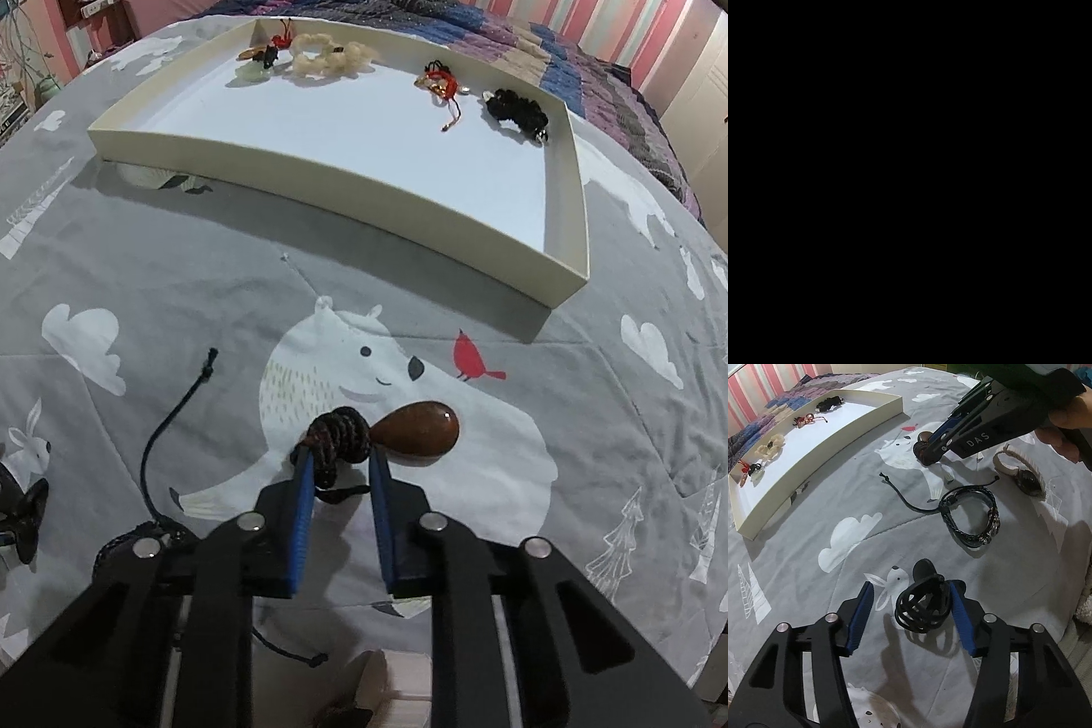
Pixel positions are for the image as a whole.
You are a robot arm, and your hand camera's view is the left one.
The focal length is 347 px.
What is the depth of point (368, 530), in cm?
13.1
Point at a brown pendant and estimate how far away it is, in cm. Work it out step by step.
Position in the image: (421, 434)
Edge pixels: (412, 403), (417, 459)
Span in pixels = sqrt((417 - 412)**2 + (459 - 403)**2) = 56 px
Physical span ~ 2.4 cm
Distance = focal length * physical span / span in pixels = 347 * 2.4 / 56 = 14.9 cm
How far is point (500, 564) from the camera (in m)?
0.07
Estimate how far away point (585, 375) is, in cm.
15.8
